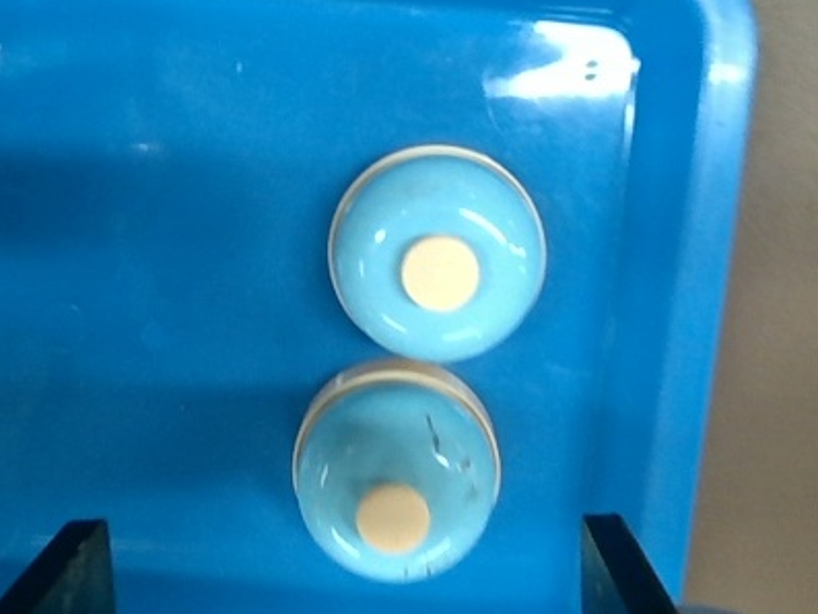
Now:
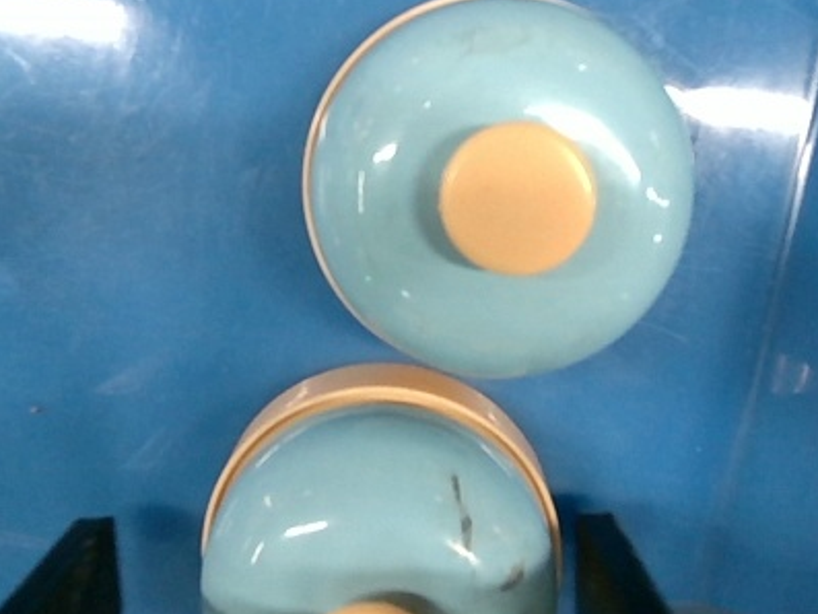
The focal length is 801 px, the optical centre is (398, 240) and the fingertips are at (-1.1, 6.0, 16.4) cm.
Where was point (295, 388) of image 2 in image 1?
[336, 377]
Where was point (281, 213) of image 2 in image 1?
[318, 277]
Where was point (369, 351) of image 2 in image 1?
[376, 351]
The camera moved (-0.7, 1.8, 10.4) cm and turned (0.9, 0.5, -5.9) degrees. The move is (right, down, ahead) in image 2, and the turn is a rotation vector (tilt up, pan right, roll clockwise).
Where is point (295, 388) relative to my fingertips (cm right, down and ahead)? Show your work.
Same point in image 1: (336, 377)
Lens distortion: small, but the shift is too small to rely on once the turn is undone
Depth by eye ≈ 15.0 cm
Right of the camera = (x - centre x) * depth / focal length = (295 - 398) * 15.0 / 801 = -1.9 cm
Down from the camera = (y - centre y) * depth / focal length = (388 - 240) * 15.0 / 801 = 2.8 cm
From the fingertips = (right, down, depth) - fingertips = (-1.9, 2.8, 15.0) - (-1.1, 6.0, 16.4) = (-0.8, -3.2, -1.4) cm
Between the fingers? no
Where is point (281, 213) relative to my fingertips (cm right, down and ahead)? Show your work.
Same point in image 1: (318, 277)
Lens distortion: small
Corrected for the turn = (318, 277) rotated by (-0.9, -0.5, 5.9) degrees = (307, 281)
Shift in y = 281 - 213 = 68 px
Pixels from centre = 281 - 240 = 41 px
Depth = (focal length * move down - pixels from centre * move ahead) / shift = (801 * 1.8 - 41 * 10.4) / 68 = (1441.8 - 426.4) / 68 = 1015.4 / 68 = 14.9 cm
Right of the camera = (x - centre x) * depth / focal length = (281 - 398) * 14.9 / 801 = -2.2 cm
Down from the camera = (y - centre y) * depth / focal length = (213 - 240) * 14.9 / 801 = -0.5 cm
From the fingertips = (right, down, depth) - fingertips = (-2.2, -0.5, 14.9) - (-1.1, 6.0, 16.4) = (-1.1, -6.5, -1.5) cm
Between the fingers? no
